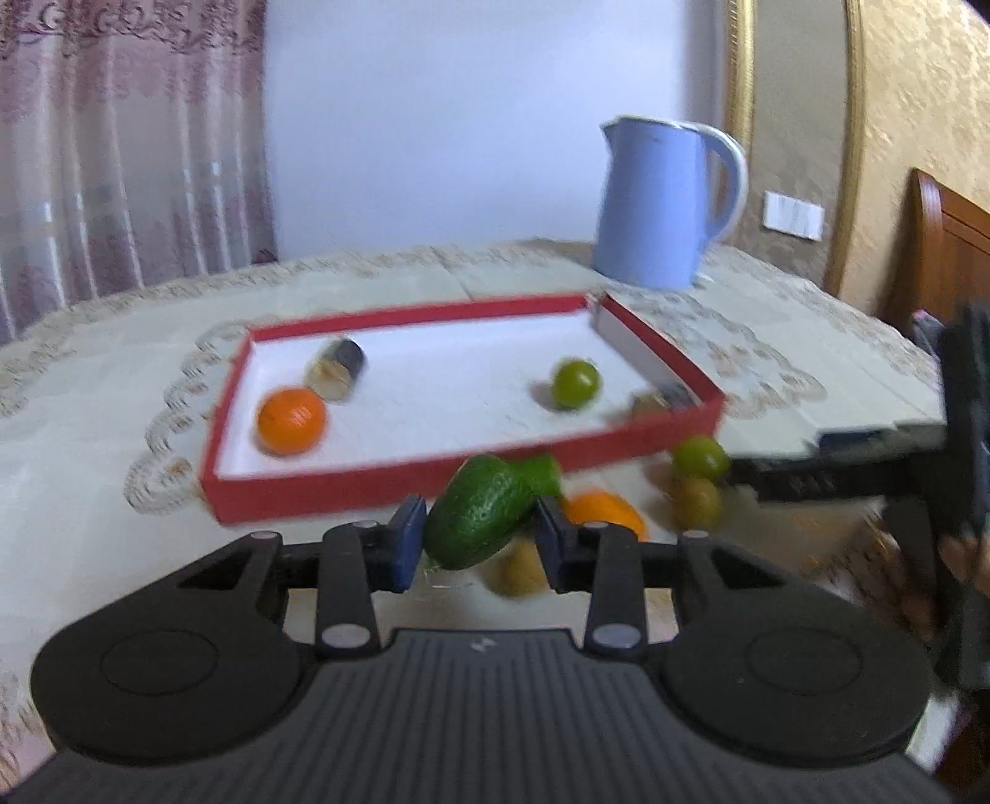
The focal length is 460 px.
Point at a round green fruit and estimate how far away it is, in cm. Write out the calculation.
Position in the image: (576, 384)
Edge pixels: (570, 411), (582, 358)
Span in pixels = sqrt((582 - 570)^2 + (411 - 358)^2) = 54 px
Actual span: about 3.6 cm
Depth = focal length * actual span / span in pixels = 460 * 3.6 / 54 = 30.7 cm
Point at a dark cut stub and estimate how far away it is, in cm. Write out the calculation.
Position in the image: (339, 368)
Edge pixels: (318, 354), (355, 383)
Span in pixels = sqrt((355 - 318)^2 + (383 - 354)^2) = 47 px
Actual span: about 3.1 cm
Depth = focal length * actual span / span in pixels = 460 * 3.1 / 47 = 30.3 cm
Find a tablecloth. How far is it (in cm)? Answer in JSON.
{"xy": [93, 433], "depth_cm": 25.9}
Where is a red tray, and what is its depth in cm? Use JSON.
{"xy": [347, 495], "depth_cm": 21.4}
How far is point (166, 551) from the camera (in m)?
0.186
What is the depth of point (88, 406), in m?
0.289
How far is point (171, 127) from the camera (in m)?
0.756
